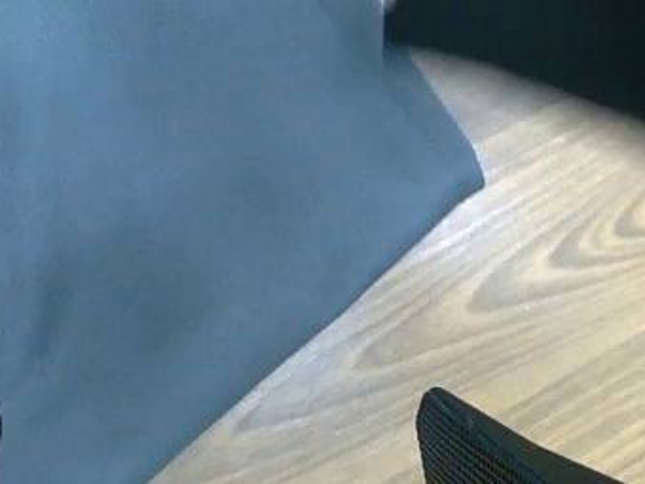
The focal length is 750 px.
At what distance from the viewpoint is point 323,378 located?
23.9cm

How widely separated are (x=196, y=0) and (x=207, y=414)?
0.395 ft

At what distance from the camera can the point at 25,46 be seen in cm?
19.2

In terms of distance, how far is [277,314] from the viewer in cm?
23.0

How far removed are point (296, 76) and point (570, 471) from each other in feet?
0.50

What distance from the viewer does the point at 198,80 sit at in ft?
0.70

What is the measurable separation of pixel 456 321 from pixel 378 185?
0.06 m

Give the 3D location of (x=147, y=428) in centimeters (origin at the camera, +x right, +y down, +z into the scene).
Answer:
(-5.3, 5.6, 21.5)

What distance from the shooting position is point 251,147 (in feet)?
0.73

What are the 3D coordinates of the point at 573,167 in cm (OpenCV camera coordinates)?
(8.6, -2.5, 27.2)

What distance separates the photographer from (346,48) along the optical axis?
9.10 inches

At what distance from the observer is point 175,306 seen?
0.708ft

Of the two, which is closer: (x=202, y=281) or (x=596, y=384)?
(x=202, y=281)

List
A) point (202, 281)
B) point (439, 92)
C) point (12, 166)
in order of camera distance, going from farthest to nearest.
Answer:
point (439, 92) → point (202, 281) → point (12, 166)

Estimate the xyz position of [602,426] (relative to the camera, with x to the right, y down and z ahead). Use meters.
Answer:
(0.106, 0.071, 0.291)

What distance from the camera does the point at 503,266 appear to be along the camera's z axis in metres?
0.26

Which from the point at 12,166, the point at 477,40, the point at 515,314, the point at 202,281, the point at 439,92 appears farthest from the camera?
the point at 515,314

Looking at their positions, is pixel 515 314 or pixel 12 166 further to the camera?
pixel 515 314

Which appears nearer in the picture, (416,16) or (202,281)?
(416,16)

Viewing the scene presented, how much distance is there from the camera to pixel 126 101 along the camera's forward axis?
0.671 ft

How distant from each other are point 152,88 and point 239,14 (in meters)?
0.03

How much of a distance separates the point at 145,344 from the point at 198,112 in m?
0.07

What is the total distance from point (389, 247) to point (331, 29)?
6.9 cm
